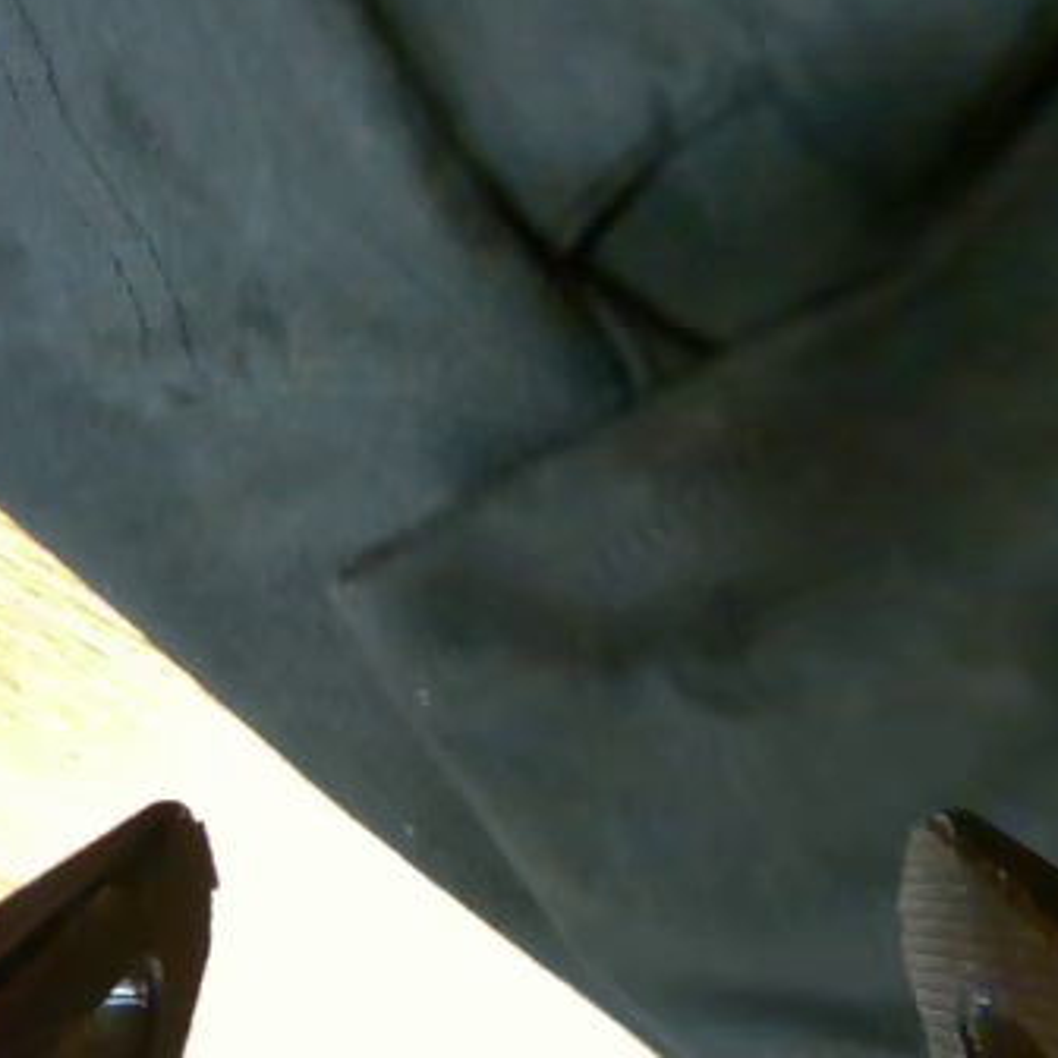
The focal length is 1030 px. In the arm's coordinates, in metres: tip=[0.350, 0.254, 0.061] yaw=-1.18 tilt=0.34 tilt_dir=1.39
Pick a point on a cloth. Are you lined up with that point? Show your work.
Cloth: pixel (1056, 540)
Going straight down, the gripper lands at: (674, 624)
Error right in the picture ≈ 0.051 m
Error up in the picture ≈ 0.017 m
Picture right, in the arm's axes = (cos(yaw), sin(yaw)) = (cos(-1.18), sin(-1.18)) = (0.381, -0.925)
Picture up, in the arm's axes = (-sin(yaw), cos(yaw)) = (0.925, 0.381)
Move = error right × picture right + error up × picture up = 0.051 × (0.381, -0.925) + 0.017 × (0.925, 0.381) = (0.035, -0.041) m
Target = tip + move = (0.350, 0.254) + (0.035, -0.041) = (0.385, 0.213) m
Length of the move = √(0.035² + (-0.041)²) = 0.054 m
Lined up (within 0.02 m)? 0.054 ≥ 0.02, so no
